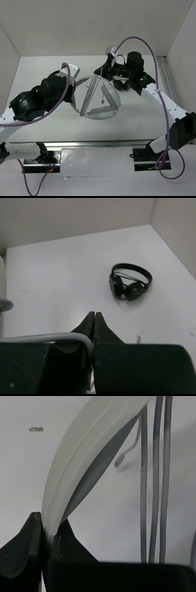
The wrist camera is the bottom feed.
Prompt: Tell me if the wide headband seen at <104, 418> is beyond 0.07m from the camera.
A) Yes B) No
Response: A) Yes

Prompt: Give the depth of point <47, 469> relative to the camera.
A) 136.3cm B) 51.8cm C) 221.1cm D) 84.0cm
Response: B) 51.8cm

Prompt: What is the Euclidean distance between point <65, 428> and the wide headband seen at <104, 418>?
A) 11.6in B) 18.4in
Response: B) 18.4in

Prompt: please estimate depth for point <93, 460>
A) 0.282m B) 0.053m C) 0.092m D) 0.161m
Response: C) 0.092m

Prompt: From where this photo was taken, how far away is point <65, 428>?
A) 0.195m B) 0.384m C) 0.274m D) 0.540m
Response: D) 0.540m

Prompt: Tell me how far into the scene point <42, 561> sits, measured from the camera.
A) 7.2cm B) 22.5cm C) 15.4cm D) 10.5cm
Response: D) 10.5cm

